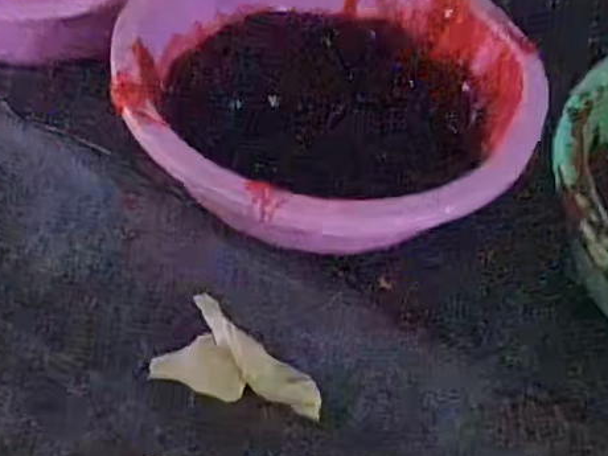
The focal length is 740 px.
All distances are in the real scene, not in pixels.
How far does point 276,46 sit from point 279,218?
22.4 centimetres

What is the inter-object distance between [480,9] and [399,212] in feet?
0.72

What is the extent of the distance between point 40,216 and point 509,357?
42.0 centimetres

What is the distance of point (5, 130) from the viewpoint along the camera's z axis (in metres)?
0.72

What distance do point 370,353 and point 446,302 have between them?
2.88 inches

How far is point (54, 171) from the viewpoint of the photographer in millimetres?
693

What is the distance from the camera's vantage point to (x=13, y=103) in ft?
2.40

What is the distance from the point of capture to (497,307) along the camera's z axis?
58.1 centimetres

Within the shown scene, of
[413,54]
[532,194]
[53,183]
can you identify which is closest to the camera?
[532,194]

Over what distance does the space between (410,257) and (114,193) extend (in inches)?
10.88

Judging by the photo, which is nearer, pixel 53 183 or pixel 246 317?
pixel 246 317

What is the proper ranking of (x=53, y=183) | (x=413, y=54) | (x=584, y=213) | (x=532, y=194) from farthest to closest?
1. (x=413, y=54)
2. (x=53, y=183)
3. (x=532, y=194)
4. (x=584, y=213)

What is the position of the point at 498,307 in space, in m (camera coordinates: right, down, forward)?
(0.153, 0.063, 0.581)

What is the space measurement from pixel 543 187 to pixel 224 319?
27.3 cm

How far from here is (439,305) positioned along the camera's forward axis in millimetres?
592

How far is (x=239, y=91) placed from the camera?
2.514 ft

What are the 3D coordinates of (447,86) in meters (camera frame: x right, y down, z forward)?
(0.143, -0.141, 0.746)

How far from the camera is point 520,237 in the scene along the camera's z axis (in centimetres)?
58.8

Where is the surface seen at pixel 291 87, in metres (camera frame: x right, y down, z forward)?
(-0.013, -0.146, 0.778)

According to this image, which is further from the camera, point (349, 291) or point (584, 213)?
point (349, 291)

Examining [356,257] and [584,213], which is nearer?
[584,213]

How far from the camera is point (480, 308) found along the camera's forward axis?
583 millimetres

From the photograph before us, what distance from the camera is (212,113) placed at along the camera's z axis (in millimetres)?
763
